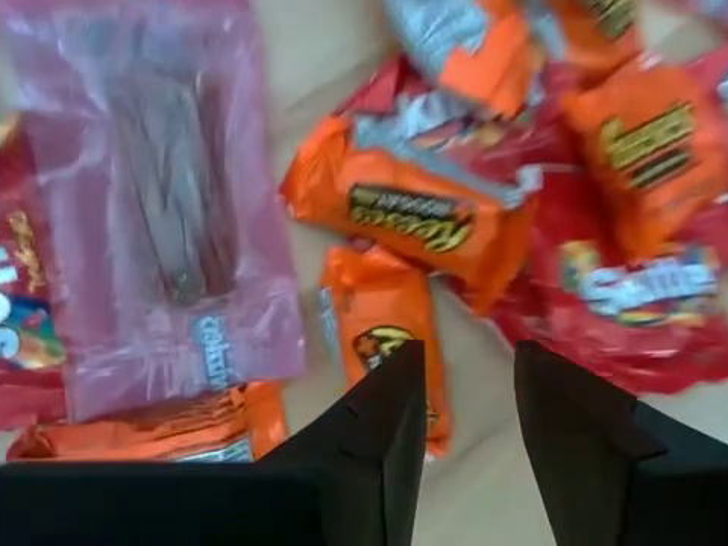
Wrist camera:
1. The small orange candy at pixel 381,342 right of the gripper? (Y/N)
N
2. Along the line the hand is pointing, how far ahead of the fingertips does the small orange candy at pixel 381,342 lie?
approximately 0.025m
